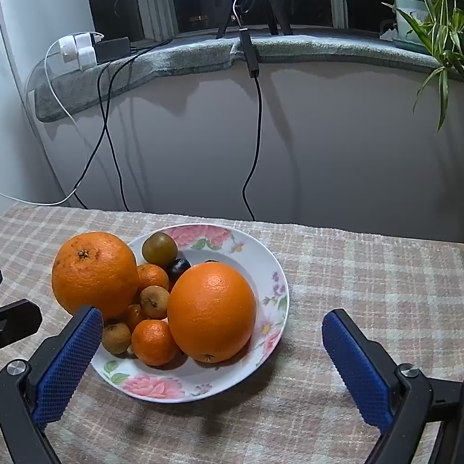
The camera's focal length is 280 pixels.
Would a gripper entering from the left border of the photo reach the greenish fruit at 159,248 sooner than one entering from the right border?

Yes

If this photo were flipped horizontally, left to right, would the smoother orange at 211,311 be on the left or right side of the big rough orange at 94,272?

Left

